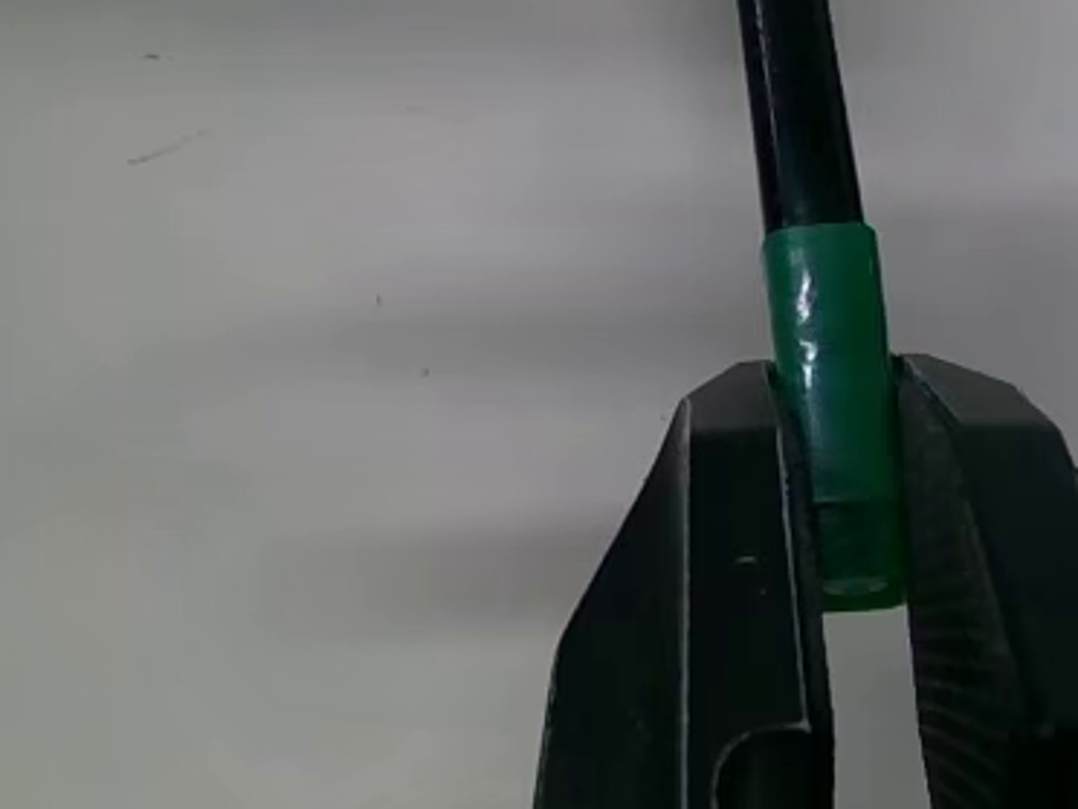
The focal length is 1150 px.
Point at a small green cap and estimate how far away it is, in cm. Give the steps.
Pixel: (824, 384)
Edges: (816, 224), (866, 609)
Span in the image = √((866 - 816)² + (609 - 224)²) = 388 px
True span ≈ 3.3 cm
Depth = focal length × true span / span in the image = 1150 × 3.3 / 388 = 9.8 cm
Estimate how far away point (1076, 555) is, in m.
0.07
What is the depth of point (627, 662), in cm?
6.5
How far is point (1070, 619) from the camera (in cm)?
6.5
